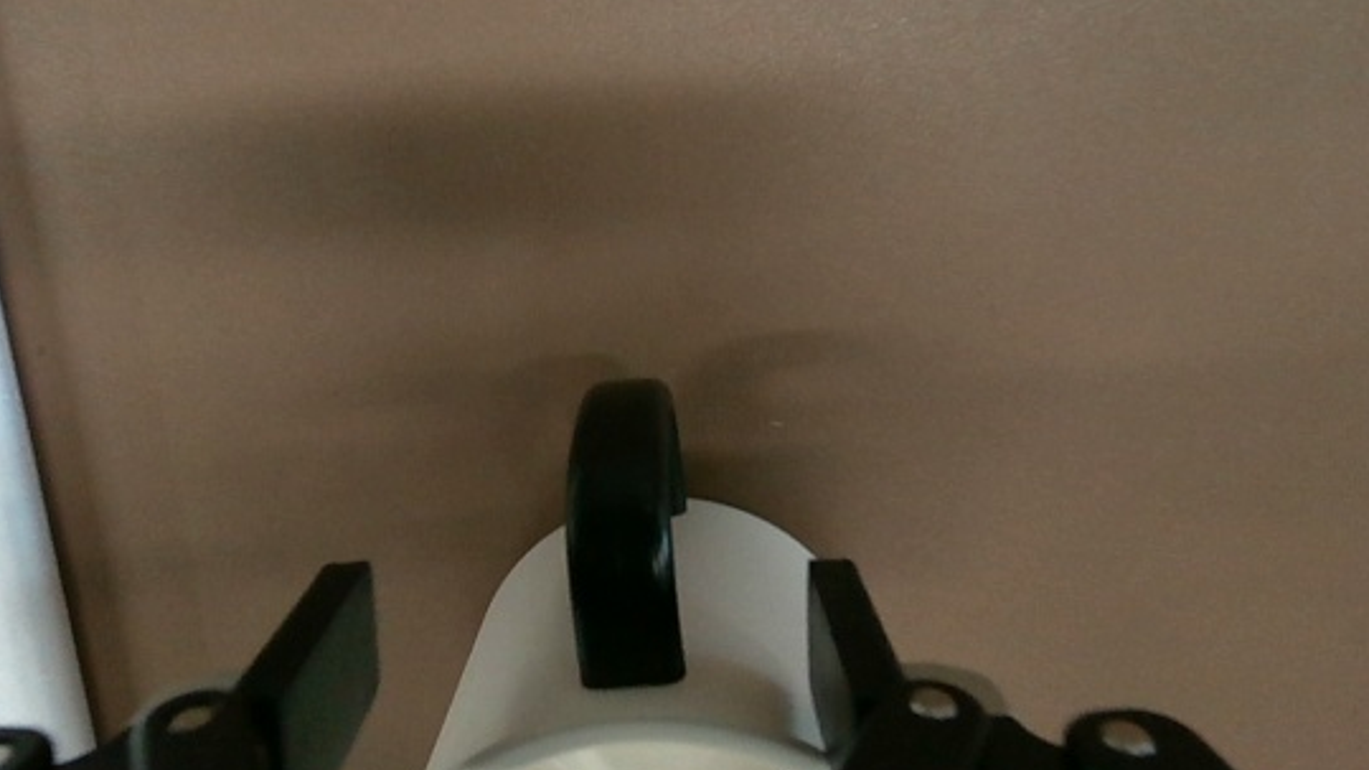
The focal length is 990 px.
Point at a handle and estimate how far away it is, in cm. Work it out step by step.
Position in the image: (628, 484)
Opposite edges: (626, 382), (626, 687)
Size in the image = 687 - 382 = 305 px
Physical size ~ 5.0 cm
Distance = focal length * physical size / size in the image = 990 * 5.0 / 305 = 16.2 cm
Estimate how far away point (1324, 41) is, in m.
0.196
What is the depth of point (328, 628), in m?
0.134
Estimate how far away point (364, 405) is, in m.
0.219
